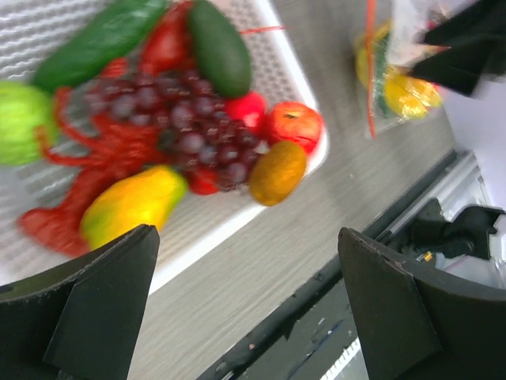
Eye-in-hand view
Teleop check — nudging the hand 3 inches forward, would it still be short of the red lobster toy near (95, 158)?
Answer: Yes
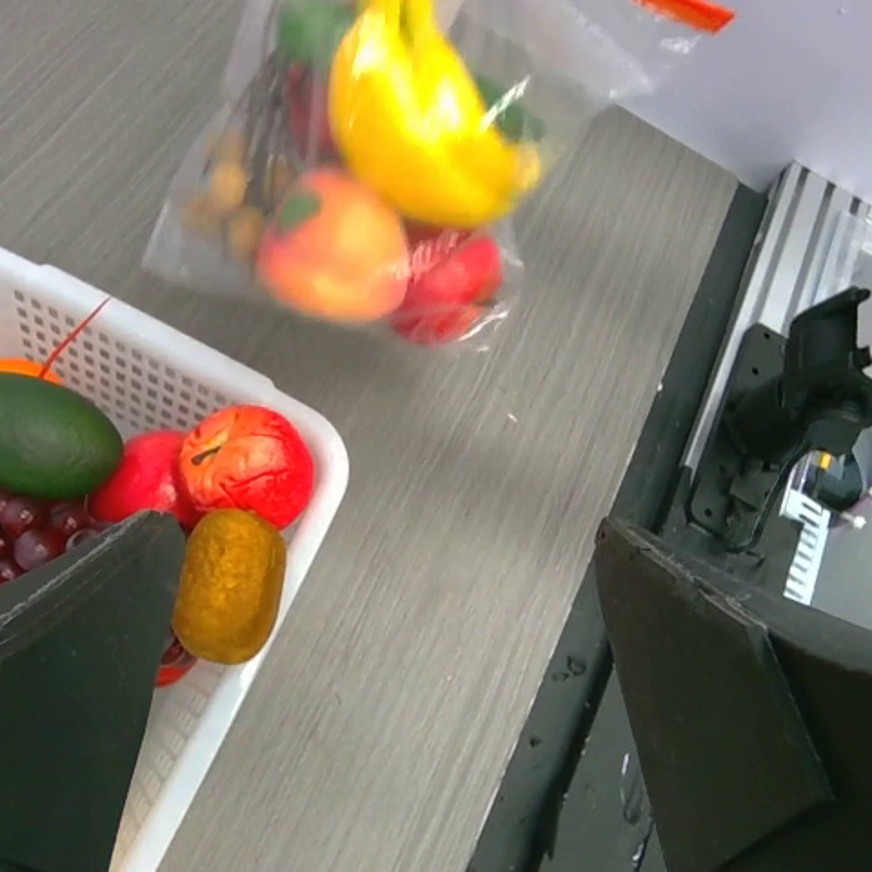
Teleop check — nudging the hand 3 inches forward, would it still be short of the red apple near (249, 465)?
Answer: Yes
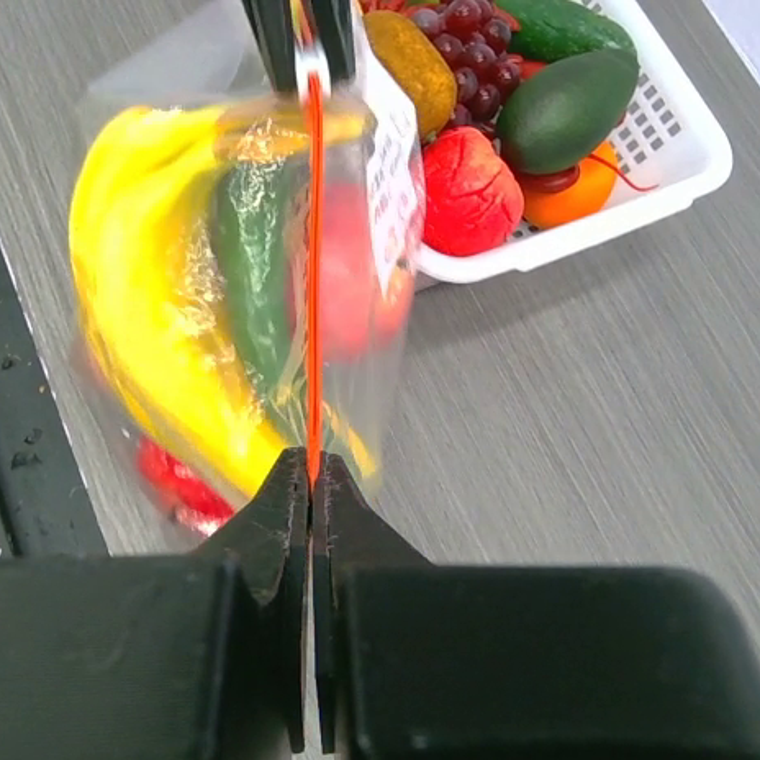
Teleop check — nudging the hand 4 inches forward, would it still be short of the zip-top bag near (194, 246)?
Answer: No
